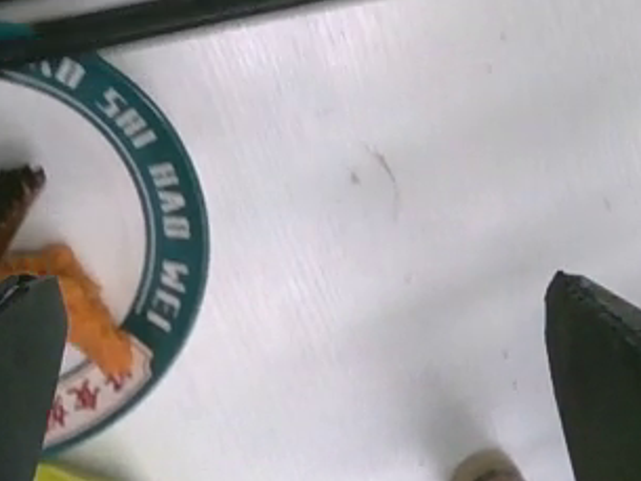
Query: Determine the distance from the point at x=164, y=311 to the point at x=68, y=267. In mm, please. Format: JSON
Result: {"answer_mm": 49}
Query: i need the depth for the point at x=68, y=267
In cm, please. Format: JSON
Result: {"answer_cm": 40.1}
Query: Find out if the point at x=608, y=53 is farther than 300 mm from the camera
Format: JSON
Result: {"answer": true}
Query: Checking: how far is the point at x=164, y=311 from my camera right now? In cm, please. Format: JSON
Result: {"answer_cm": 42.1}
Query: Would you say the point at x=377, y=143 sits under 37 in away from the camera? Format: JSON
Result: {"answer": true}
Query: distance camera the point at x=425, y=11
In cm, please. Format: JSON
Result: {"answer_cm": 43.1}
